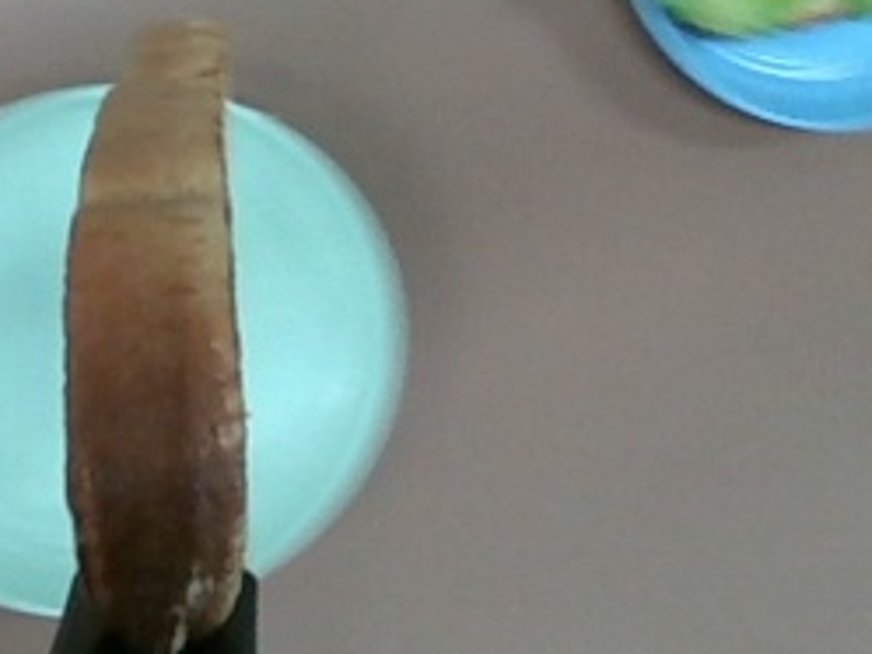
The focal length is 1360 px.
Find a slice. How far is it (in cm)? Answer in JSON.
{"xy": [152, 354], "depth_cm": 13.7}
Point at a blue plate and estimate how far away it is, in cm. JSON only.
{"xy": [845, 75], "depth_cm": 52.8}
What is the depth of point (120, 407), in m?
0.136
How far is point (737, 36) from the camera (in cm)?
50.4
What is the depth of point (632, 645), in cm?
58.0
